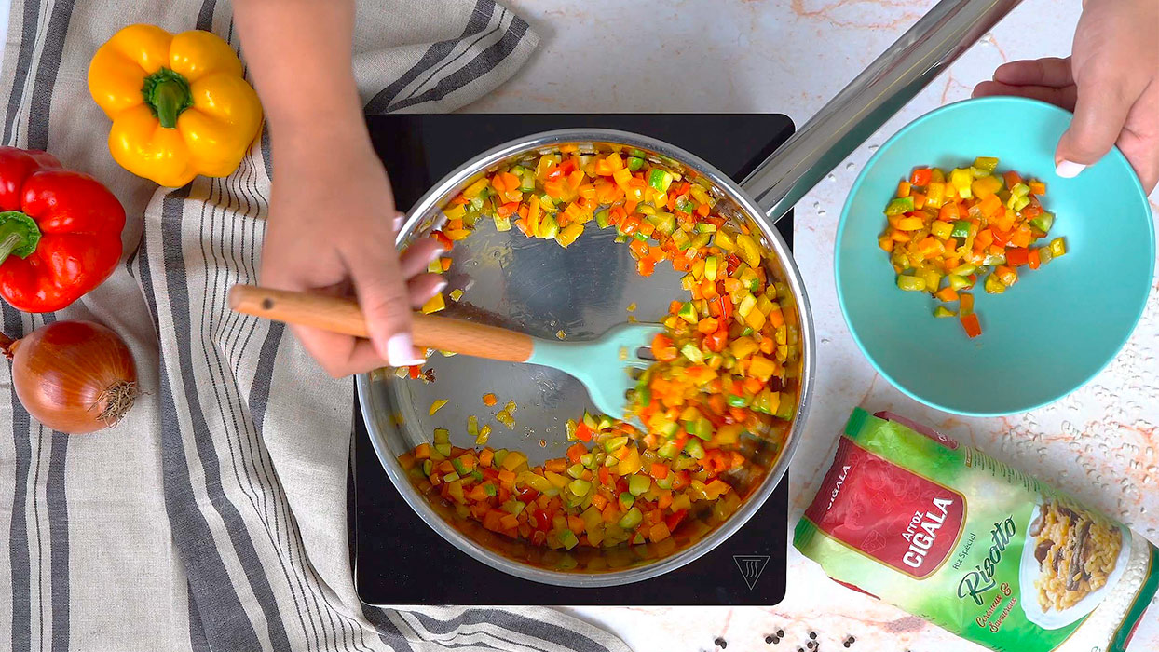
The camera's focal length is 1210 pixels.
[request] Give an estimate of the overall length of the wooden spatula handle seen at (357, 324).
[reply] 150 mm
[request] Find the distance between the black induction cooktop and the camera.
[reply] 755 mm
[request] Teleop here, how wide is the yellow bell pepper seen at (174, 103) so I can set the jaws?
[reply] 101 mm
